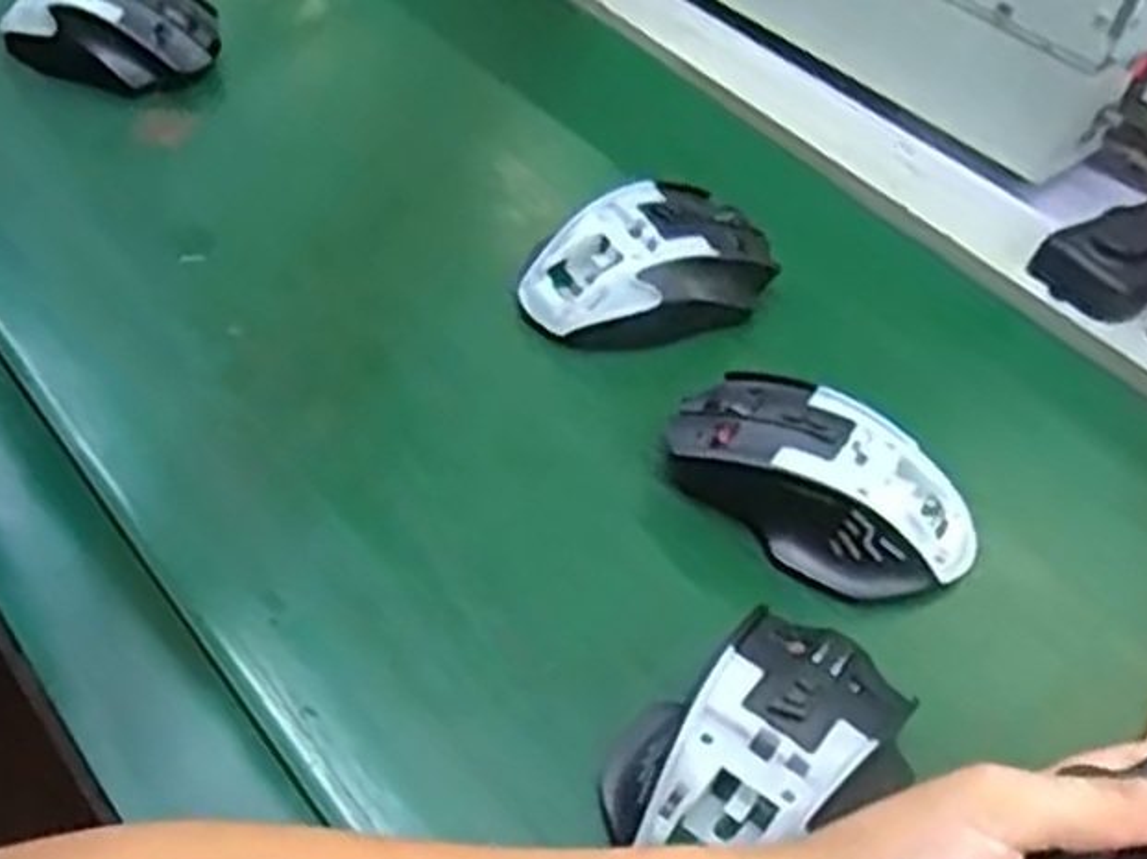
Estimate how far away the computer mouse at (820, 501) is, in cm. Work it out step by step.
Opposite edges: (704, 389), (950, 585)
Actual size ≈ 11.8 cm
Size in the image = sqrt((950 - 704)^2 + (585 - 389)^2) = 315 px
Focal length ≈ 1290 px
Distance from the camera = focal length * actual size / size in the image = 1290 * 11.8 / 315 = 48.3 cm
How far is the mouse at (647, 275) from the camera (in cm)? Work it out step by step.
Opposite edges: (516, 302), (763, 232)
Actual size ≈ 11.3 cm
Size in the image = sqrt((763 - 516)^2 + (302 - 232)^2) = 257 px
Distance from the camera = focal length * actual size / size in the image = 1290 * 11.3 / 257 = 56.7 cm
